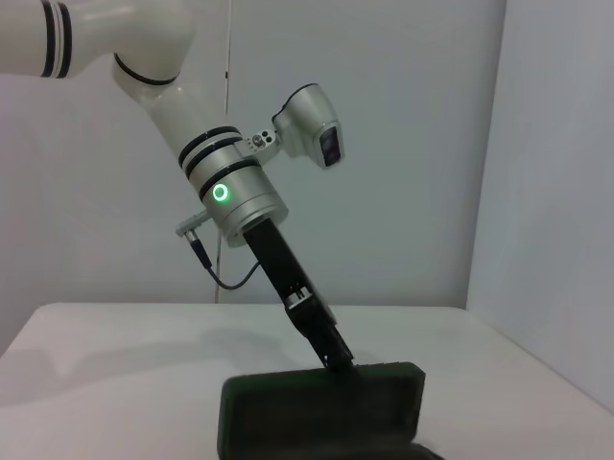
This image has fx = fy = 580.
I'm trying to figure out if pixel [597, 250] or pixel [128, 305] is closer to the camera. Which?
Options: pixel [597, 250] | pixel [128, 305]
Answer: pixel [597, 250]
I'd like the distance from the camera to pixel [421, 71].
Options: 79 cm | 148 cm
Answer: 79 cm
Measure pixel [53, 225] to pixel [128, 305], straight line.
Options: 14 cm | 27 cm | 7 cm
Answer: 14 cm
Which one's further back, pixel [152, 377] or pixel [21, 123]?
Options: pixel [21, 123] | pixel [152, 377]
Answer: pixel [21, 123]
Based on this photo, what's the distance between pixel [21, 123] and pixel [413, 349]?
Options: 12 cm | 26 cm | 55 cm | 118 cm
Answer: 55 cm
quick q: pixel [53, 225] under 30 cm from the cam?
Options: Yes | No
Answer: No
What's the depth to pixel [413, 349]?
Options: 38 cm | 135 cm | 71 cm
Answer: 71 cm
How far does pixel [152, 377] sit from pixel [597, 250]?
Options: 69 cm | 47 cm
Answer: 47 cm
